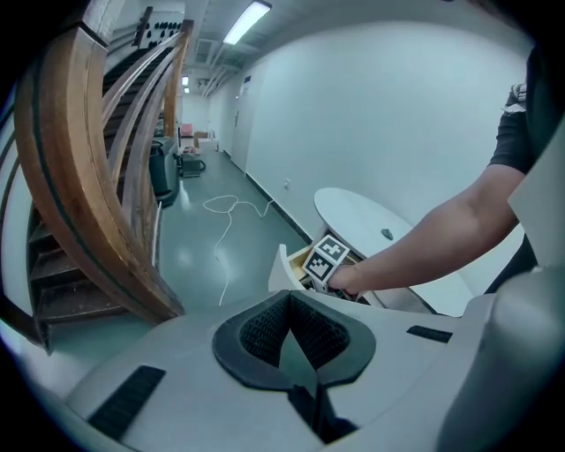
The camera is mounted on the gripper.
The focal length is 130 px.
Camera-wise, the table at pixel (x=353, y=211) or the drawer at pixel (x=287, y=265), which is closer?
The drawer is closer to the camera.
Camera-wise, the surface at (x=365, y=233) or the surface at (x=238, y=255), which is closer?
The surface at (x=365, y=233) is closer to the camera.
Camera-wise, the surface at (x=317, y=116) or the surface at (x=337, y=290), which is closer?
The surface at (x=337, y=290) is closer to the camera.
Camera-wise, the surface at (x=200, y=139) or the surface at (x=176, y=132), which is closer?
The surface at (x=176, y=132) is closer to the camera.
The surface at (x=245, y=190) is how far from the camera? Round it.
About 196 cm.
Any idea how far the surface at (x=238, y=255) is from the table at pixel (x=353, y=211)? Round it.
Approximately 93 cm.
